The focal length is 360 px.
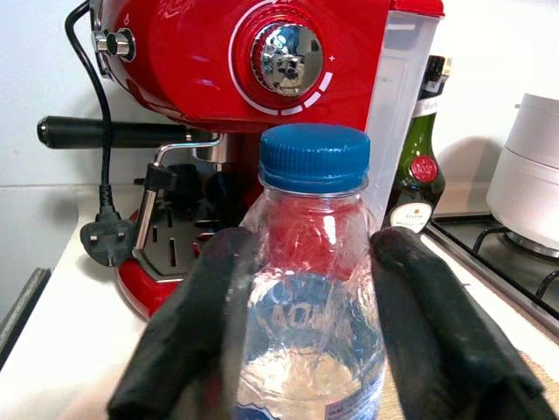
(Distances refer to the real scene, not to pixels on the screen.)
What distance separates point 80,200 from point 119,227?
17.5 centimetres

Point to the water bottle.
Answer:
[313, 289]

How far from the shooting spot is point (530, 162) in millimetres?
411

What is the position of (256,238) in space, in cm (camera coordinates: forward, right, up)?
(10.4, -0.7, -0.8)

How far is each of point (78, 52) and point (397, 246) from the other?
0.29 metres

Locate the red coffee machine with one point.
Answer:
(252,62)

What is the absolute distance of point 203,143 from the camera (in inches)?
11.39

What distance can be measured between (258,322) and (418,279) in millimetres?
53

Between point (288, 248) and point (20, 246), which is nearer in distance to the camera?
point (288, 248)

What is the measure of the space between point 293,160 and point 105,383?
248mm

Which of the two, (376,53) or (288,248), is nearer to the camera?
(288,248)

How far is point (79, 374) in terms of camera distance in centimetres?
26.0

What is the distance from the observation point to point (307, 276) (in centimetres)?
10.3

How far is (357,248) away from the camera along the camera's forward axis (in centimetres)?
10.5

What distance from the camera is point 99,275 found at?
1.190 feet

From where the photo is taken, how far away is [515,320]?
363mm

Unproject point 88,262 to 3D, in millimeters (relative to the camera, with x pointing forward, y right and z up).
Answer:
(380, -205, -54)

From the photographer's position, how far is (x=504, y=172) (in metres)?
0.45

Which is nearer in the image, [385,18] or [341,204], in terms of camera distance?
[341,204]
